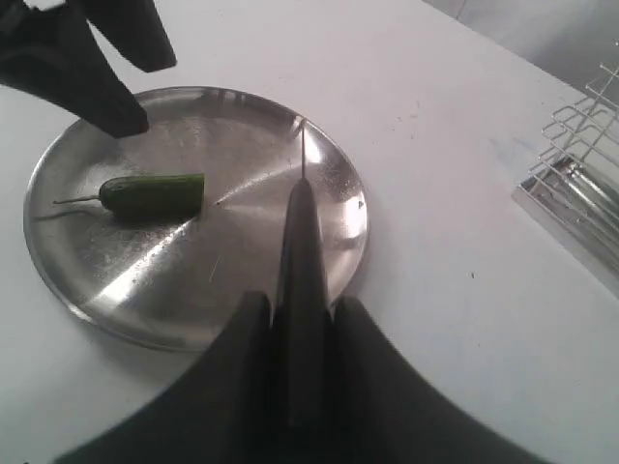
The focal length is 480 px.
What depth does the camera see the pepper seen at (156,193) at (inches)?
15.2 in.

The blade seen at (302,156) closer than 9 in to the lens? True or false?
False.

Quick one: depth of the spot at pixel (435,221) (inches)?
18.2 in.

